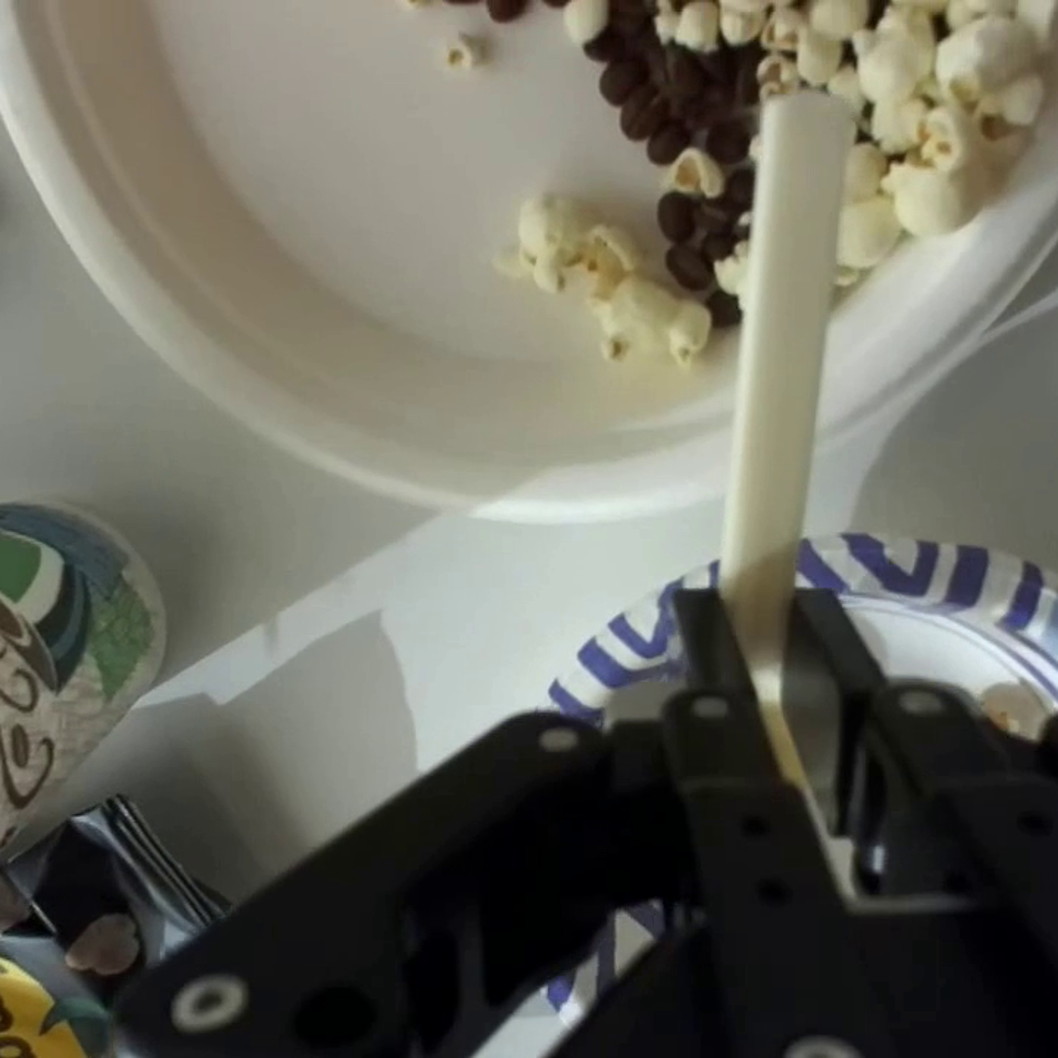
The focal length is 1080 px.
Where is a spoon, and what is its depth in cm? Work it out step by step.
Location: (788, 324)
Edges: (733, 435), (815, 440)
Size in the image = sqrt((815 - 733)**2 + (440 - 435)**2) = 82 px
Real size ~ 1.2 cm
Distance from the camera = focal length * real size / size in the image = 1080 * 1.2 / 82 = 15.8 cm
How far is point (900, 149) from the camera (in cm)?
19.5
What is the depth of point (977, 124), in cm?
19.0
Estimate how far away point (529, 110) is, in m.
0.224
